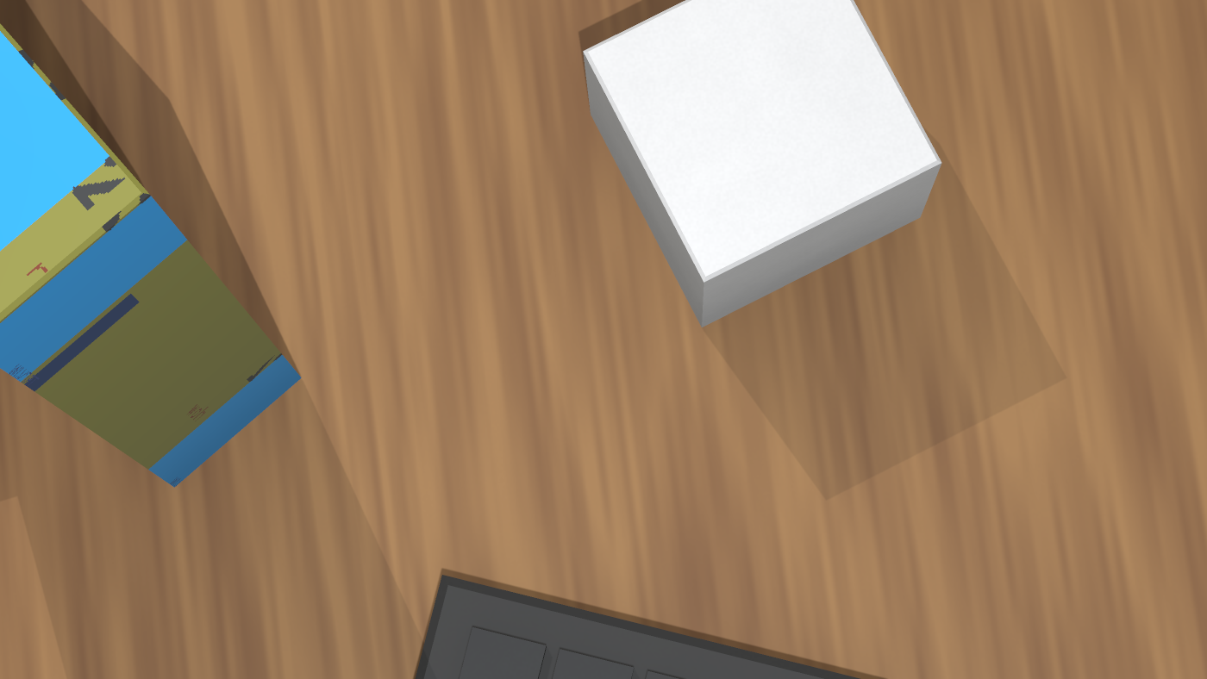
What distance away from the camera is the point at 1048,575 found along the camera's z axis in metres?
0.619

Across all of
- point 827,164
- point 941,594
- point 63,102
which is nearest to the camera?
point 63,102

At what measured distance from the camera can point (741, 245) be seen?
0.578 metres

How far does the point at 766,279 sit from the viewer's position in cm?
61.1

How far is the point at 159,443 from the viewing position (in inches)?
23.00

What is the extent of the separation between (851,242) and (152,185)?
6.14 inches

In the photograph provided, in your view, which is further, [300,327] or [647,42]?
[300,327]

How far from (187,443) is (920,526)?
0.158 m

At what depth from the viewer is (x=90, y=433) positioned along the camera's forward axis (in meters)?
0.630

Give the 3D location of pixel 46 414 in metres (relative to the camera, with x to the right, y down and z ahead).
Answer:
(-0.122, 0.016, 0.631)

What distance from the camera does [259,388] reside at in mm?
608

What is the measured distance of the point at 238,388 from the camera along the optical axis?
595 mm

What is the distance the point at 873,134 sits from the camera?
0.581 metres

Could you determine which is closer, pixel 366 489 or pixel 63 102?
pixel 63 102

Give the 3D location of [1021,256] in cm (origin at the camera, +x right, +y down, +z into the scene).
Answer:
(9.2, -1.8, 63.1)

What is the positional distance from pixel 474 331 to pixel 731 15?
3.77 inches

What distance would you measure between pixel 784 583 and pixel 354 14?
0.160 m
